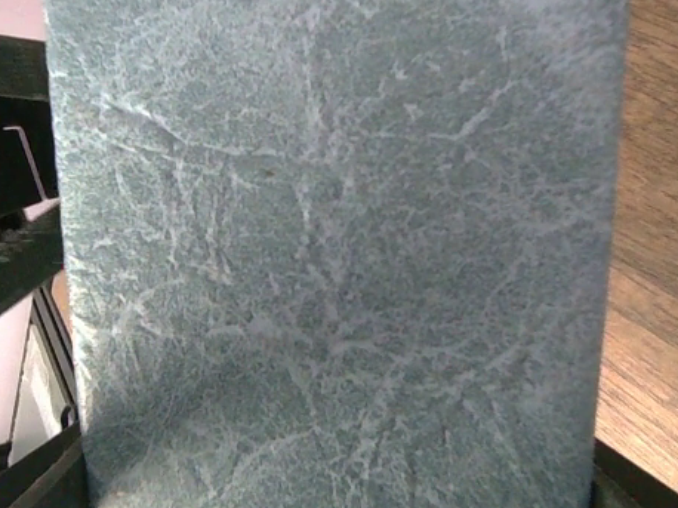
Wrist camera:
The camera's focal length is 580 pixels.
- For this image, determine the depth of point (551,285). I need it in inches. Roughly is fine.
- About 3 inches from the camera.
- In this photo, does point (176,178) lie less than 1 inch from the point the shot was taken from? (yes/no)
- No.
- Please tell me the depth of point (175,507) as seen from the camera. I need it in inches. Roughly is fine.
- Roughly 3 inches from the viewpoint.
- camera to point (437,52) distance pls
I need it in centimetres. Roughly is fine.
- 6 centimetres from the camera.
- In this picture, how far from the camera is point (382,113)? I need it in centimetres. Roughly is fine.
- About 7 centimetres.
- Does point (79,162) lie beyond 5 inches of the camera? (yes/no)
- No.
